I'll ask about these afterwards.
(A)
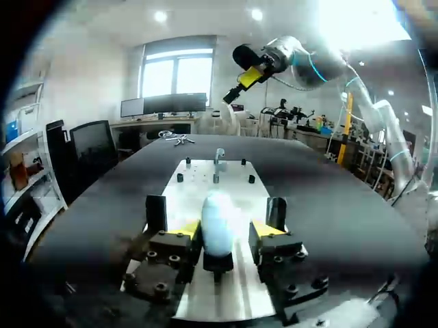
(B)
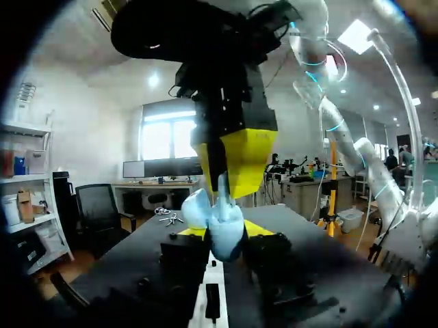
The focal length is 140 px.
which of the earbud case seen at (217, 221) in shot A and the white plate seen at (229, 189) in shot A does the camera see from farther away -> the white plate
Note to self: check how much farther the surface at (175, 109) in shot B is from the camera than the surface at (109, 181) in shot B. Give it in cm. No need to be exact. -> roughly 78 centimetres
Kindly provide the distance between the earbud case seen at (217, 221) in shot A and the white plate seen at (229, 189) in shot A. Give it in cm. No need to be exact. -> roughly 14 centimetres
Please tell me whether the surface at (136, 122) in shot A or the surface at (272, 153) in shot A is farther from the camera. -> the surface at (136, 122) in shot A
